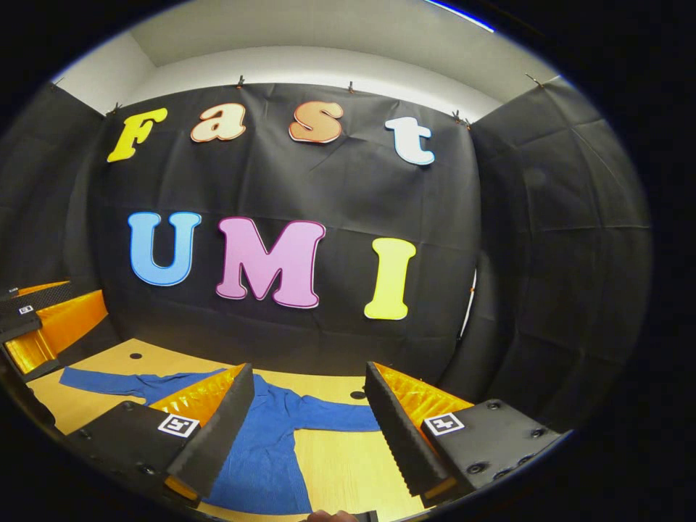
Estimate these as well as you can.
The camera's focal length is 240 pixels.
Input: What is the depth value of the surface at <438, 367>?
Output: 864 millimetres.
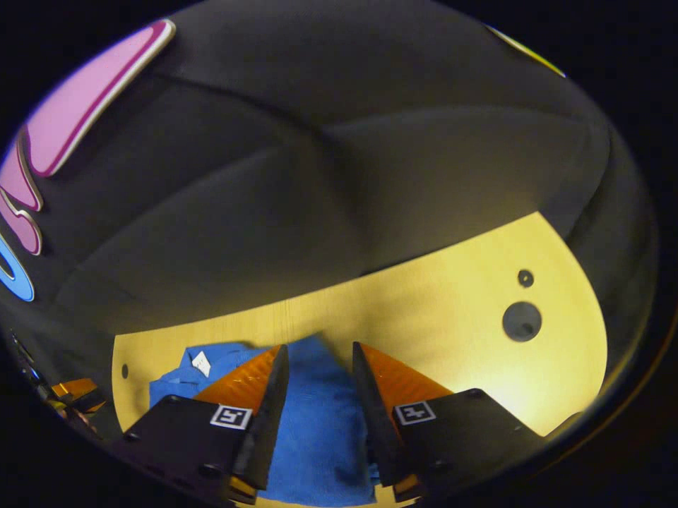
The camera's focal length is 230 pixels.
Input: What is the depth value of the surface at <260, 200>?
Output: 147 millimetres.
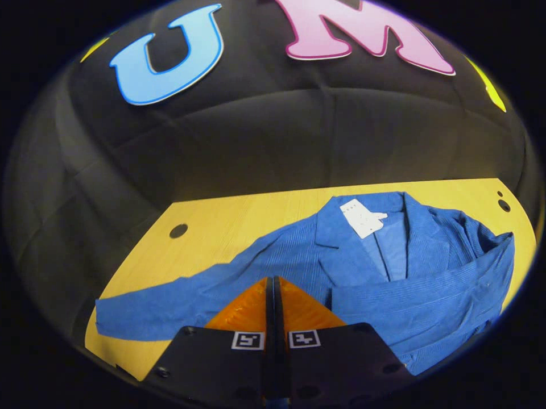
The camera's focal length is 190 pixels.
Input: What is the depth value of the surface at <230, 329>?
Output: 73 millimetres.
